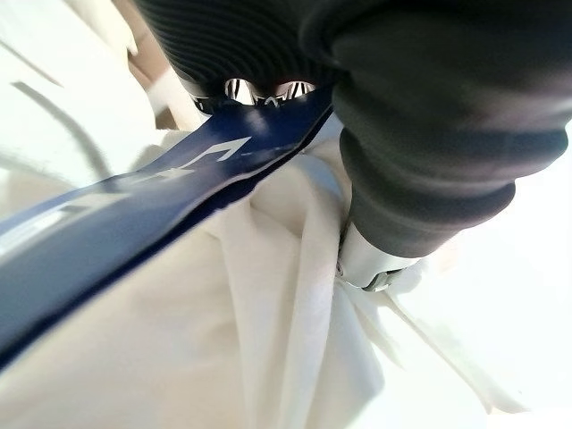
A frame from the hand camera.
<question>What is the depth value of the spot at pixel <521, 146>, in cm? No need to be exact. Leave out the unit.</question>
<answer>7</answer>
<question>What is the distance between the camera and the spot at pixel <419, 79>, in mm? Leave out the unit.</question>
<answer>60</answer>
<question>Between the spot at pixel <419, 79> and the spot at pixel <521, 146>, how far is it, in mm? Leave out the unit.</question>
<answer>30</answer>
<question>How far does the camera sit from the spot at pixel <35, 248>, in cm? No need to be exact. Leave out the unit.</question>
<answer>10</answer>
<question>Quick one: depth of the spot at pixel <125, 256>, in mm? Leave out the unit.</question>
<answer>89</answer>
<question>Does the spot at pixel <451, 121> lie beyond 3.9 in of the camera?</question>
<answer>no</answer>
